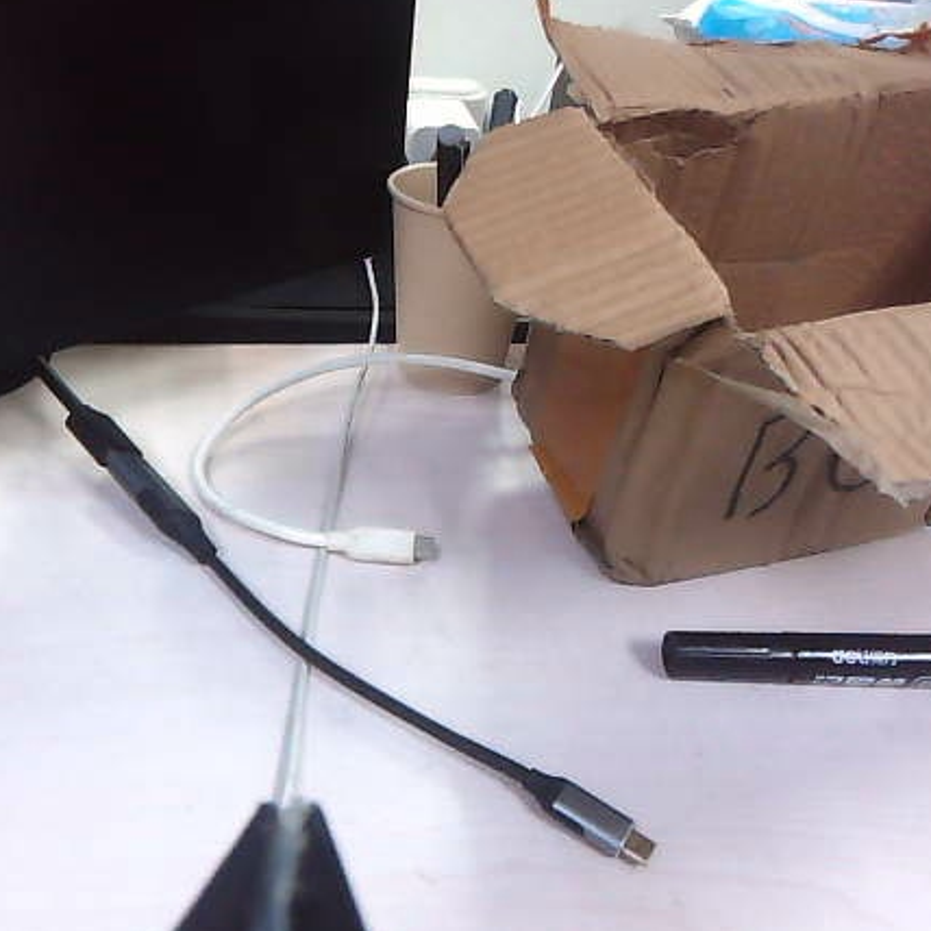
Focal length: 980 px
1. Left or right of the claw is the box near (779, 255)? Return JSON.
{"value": "right"}
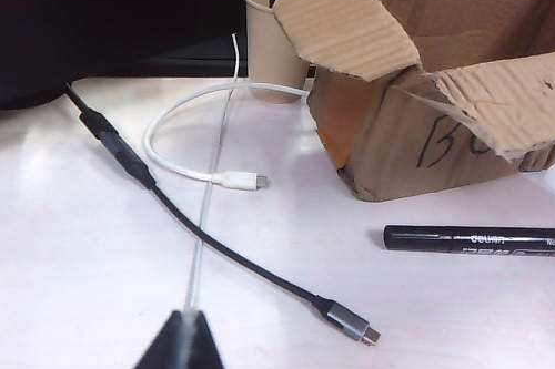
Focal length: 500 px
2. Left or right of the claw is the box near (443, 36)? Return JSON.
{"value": "right"}
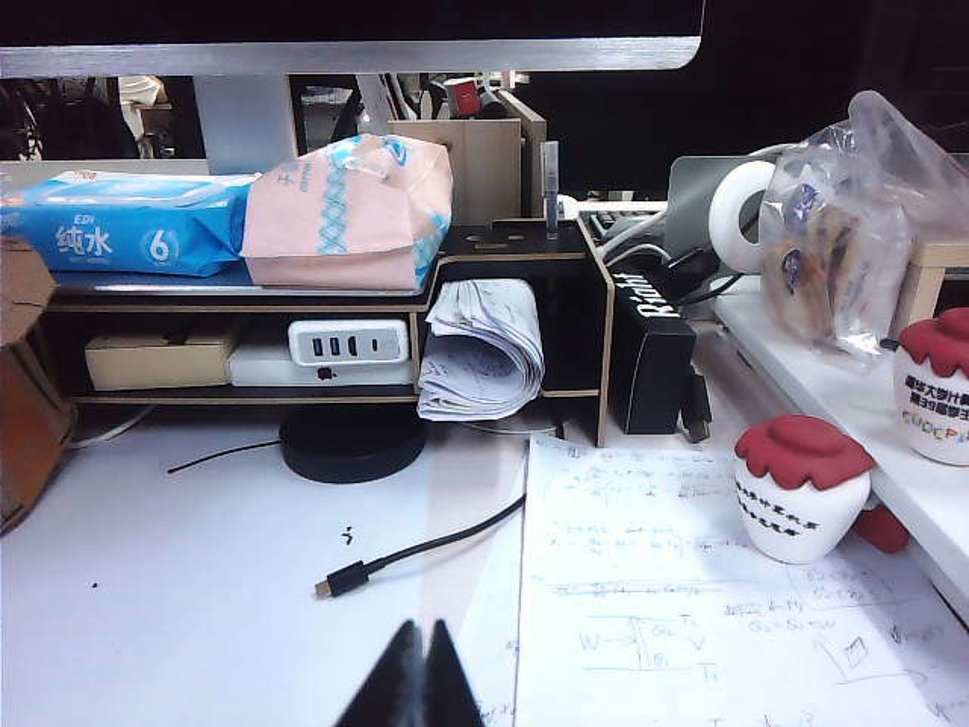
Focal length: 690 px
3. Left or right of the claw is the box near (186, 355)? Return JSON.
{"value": "left"}
